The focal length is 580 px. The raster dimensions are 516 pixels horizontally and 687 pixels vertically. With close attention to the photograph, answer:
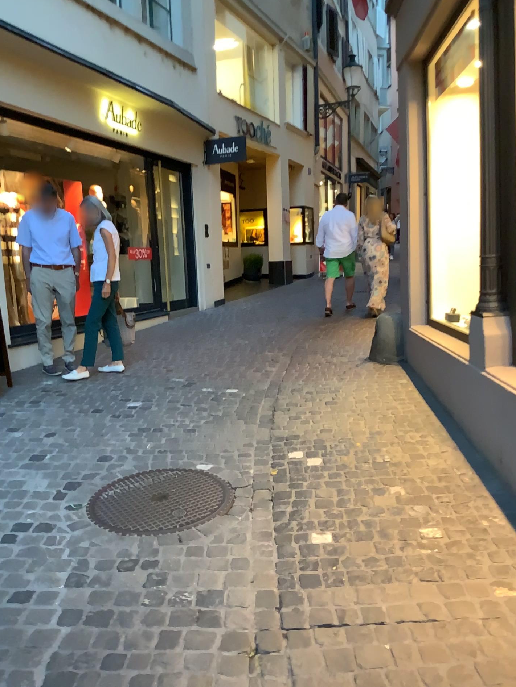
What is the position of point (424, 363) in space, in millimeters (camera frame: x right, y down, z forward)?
(1297, 157, 4516)

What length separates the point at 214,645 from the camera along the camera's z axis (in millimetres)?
1902

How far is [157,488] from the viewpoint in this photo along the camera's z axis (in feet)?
10.1

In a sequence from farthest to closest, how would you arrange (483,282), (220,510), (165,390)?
(165,390) → (483,282) → (220,510)

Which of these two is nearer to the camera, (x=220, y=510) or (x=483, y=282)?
(x=220, y=510)

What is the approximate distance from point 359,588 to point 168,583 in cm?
73

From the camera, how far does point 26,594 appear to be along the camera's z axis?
218 cm

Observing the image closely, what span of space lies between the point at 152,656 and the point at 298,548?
31.8 inches

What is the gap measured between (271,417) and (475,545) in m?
1.94

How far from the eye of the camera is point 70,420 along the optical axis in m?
4.06

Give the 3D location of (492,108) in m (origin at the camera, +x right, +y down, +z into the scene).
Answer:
(1.25, -1.26, 3.08)

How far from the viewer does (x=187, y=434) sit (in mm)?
3850

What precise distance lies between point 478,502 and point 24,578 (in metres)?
2.03

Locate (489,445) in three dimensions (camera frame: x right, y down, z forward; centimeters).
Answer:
(124, 54, 310)

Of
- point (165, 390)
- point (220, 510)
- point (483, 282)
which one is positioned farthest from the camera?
point (165, 390)

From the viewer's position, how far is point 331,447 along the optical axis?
3529 millimetres

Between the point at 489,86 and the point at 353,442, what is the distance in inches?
84.9

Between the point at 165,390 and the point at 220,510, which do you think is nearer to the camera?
the point at 220,510

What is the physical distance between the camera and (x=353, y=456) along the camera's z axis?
338 centimetres

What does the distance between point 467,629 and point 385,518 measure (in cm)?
76

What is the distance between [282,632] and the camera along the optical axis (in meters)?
1.96

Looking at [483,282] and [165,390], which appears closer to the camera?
[483,282]

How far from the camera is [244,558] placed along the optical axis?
2.40m
